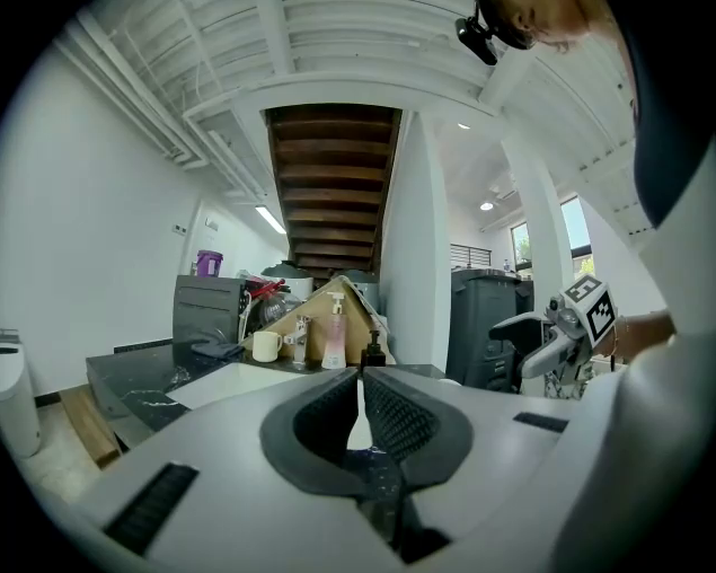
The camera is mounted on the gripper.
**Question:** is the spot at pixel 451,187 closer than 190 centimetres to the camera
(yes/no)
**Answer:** No.

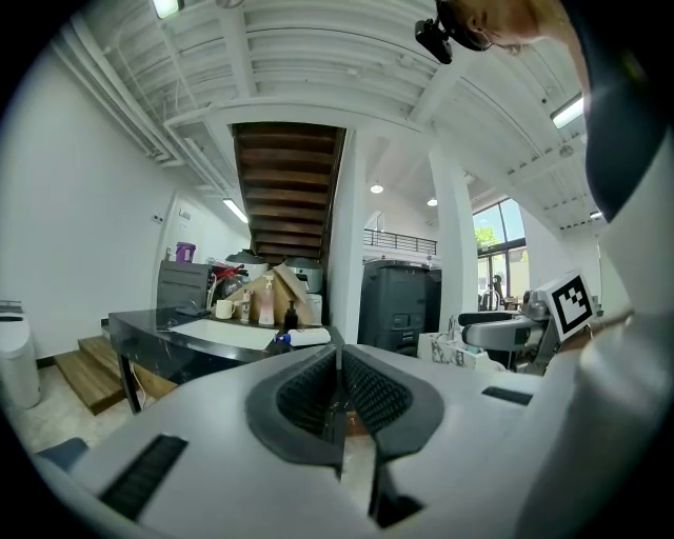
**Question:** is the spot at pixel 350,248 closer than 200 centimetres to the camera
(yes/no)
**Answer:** Yes.

